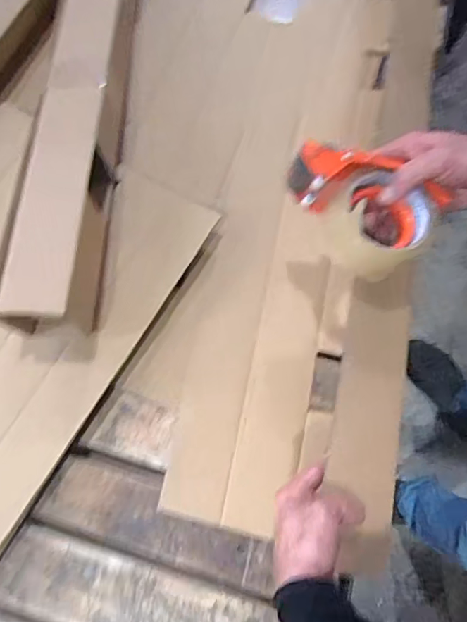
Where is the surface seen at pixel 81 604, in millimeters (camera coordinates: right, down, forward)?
(-173, 330, 519)

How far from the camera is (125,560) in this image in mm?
533

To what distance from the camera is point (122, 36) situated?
2.432ft

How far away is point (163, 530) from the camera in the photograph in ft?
1.770

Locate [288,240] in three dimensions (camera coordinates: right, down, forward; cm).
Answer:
(6.6, -8.9, 61.4)

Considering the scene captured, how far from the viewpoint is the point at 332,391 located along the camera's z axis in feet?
1.940

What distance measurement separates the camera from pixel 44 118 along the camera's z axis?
1.861 feet

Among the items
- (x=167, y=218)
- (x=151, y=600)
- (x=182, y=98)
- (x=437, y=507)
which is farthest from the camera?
(x=437, y=507)

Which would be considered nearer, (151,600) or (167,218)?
(151,600)

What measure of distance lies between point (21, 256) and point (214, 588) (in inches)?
16.84

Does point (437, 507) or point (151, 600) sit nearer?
point (151, 600)

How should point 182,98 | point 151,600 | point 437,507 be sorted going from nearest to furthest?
point 151,600, point 182,98, point 437,507

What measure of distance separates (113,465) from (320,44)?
2.350ft

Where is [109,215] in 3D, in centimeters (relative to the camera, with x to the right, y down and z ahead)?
(-16.3, -12.3, 60.2)

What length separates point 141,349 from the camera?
58.1 cm

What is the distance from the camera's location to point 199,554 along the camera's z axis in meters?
0.537

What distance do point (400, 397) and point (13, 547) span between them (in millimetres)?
472

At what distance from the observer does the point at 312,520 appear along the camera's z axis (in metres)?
0.405

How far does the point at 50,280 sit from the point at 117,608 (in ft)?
1.231

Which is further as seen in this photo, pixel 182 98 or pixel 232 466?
pixel 182 98

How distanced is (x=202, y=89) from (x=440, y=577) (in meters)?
1.099

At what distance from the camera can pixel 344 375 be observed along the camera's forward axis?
22.63 inches

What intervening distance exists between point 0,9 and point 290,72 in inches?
18.29
